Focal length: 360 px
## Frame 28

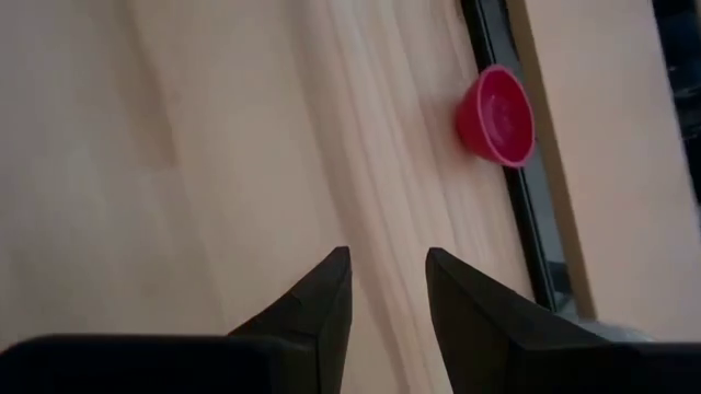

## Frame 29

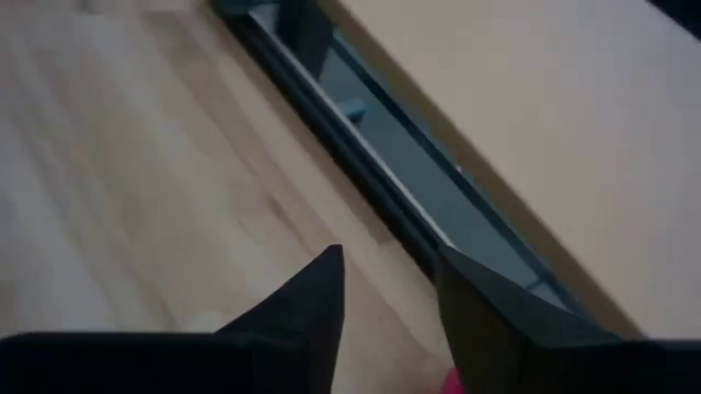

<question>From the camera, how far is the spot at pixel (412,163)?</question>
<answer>About 30.5 centimetres.</answer>
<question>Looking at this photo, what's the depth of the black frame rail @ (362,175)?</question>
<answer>About 28.5 centimetres.</answer>
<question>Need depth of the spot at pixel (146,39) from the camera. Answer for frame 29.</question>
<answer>About 30.8 centimetres.</answer>
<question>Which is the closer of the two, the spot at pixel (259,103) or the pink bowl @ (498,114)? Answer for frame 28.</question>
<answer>The spot at pixel (259,103).</answer>
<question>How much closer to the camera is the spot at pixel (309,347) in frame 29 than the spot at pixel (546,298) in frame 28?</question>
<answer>41.0 centimetres.</answer>
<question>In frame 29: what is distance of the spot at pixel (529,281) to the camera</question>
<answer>About 27.6 centimetres.</answer>
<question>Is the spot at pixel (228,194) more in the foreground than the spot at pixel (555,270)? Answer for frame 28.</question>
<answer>Yes.</answer>
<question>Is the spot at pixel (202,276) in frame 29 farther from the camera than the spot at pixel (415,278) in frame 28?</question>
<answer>No.</answer>
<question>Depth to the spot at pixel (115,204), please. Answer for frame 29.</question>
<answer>About 22.6 centimetres.</answer>
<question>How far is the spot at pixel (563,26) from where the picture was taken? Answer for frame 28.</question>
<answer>About 56.1 centimetres.</answer>
